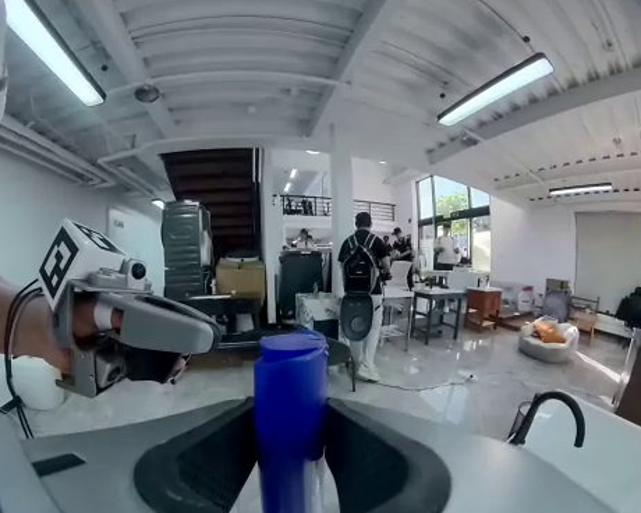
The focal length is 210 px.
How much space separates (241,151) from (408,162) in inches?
95.96

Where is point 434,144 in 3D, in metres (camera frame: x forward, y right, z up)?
(2.929, 1.699, 1.711)

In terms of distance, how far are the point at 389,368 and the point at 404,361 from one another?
307 mm

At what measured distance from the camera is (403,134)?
2776 millimetres

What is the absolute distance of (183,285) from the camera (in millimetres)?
2310

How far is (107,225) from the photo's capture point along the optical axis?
2661 mm

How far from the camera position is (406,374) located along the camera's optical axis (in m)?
2.020

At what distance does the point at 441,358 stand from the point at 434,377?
21.08 inches

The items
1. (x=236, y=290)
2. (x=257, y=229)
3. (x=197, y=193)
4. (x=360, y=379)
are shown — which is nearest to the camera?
(x=360, y=379)

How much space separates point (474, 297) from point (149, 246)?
6.922m

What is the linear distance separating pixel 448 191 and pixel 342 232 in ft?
17.251

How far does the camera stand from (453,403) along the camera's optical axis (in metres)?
1.448

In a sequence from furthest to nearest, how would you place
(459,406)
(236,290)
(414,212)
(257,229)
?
(414,212)
(257,229)
(236,290)
(459,406)

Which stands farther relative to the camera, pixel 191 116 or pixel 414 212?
pixel 414 212

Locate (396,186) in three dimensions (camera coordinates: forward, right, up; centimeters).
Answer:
(633.7, 229.9, 216.0)

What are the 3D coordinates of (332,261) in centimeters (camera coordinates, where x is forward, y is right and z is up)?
(288.7, 16.3, -6.4)

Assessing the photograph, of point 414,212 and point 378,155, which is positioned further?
point 414,212

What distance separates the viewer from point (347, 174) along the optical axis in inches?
110.37

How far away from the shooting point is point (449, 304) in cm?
340.8

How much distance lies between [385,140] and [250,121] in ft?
6.070

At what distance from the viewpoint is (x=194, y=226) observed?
2.382 metres

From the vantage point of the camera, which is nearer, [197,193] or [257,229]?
[197,193]

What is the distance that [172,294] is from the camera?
2257 mm
